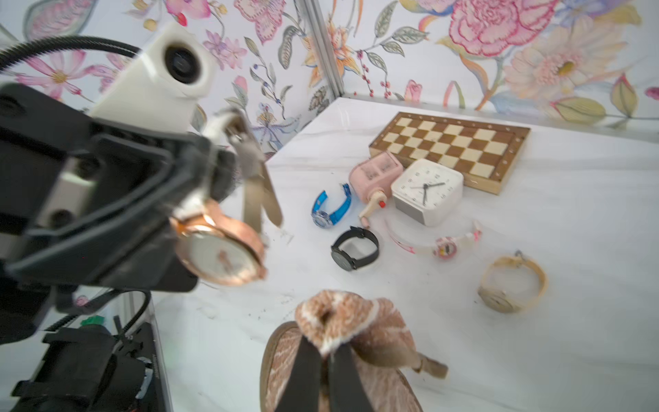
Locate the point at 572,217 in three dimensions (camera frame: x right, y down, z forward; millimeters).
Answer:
(325, 24, 298)

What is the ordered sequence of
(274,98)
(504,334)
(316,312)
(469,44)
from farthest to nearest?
(274,98), (469,44), (504,334), (316,312)

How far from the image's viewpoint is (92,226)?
76 mm

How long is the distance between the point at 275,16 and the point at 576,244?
0.750 m

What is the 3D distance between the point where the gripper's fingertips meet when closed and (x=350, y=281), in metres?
0.273

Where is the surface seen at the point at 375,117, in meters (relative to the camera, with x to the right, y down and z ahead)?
(0.141, -0.196, 0.608)

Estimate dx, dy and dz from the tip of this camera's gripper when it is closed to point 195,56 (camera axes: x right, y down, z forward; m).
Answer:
(-0.076, -0.129, 0.042)

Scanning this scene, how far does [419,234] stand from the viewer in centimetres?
36.2

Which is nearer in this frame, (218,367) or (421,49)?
(218,367)

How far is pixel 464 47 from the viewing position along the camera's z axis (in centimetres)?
46.3

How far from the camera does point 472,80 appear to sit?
0.488 m

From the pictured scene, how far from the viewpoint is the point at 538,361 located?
23.1cm

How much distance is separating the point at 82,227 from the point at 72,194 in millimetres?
17

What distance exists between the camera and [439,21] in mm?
466

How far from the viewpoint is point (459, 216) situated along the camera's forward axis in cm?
35.5

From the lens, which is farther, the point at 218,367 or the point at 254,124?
the point at 254,124

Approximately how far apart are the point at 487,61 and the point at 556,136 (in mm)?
180

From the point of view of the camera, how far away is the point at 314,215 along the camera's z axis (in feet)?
1.435

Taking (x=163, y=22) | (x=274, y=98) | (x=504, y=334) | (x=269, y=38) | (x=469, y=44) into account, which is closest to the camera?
(x=504, y=334)

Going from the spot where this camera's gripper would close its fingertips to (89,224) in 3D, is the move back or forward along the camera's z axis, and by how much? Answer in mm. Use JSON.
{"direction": "back", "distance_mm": 18}

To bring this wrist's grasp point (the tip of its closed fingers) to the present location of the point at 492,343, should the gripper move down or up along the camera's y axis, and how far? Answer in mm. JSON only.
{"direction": "down", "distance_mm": 98}

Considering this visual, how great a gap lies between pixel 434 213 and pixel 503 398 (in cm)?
20.2

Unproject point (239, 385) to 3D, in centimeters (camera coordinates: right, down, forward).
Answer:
(-11.6, 24.4, 32.1)

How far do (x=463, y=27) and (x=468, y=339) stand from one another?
0.502m

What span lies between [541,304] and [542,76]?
37.0 centimetres

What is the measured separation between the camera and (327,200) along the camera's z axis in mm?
482

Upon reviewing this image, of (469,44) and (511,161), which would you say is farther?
(469,44)
